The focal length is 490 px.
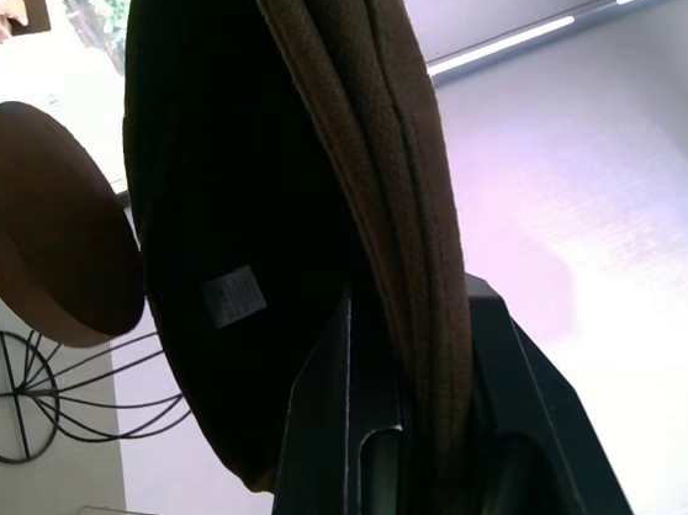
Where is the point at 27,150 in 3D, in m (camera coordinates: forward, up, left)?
(0.172, 0.039, 0.115)

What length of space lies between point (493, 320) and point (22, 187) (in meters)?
0.164

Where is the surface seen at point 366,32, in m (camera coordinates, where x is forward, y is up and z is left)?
(0.060, 0.028, -0.003)

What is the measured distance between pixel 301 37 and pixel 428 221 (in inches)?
1.11

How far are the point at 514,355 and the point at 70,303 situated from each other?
0.502ft

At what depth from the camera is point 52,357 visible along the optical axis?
0.574 metres

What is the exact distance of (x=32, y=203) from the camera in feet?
0.537

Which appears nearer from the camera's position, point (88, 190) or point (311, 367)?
point (311, 367)

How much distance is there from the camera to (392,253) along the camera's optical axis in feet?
0.200

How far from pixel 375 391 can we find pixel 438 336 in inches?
0.41

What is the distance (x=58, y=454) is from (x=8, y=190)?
0.477 metres

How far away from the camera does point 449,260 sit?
61mm

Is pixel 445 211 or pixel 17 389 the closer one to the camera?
pixel 445 211

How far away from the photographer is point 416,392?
0.206ft

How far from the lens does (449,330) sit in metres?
0.061

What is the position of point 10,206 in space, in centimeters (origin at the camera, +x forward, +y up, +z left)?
(15.4, 1.7, 10.9)

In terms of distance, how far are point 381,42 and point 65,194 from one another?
6.33 inches

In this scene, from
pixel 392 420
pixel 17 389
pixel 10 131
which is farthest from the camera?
pixel 17 389

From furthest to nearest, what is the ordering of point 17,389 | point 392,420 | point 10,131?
1. point 17,389
2. point 10,131
3. point 392,420

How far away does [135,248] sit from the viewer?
191 mm

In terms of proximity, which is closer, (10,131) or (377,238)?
(377,238)

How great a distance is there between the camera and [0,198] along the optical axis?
0.152 m

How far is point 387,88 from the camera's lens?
0.060m
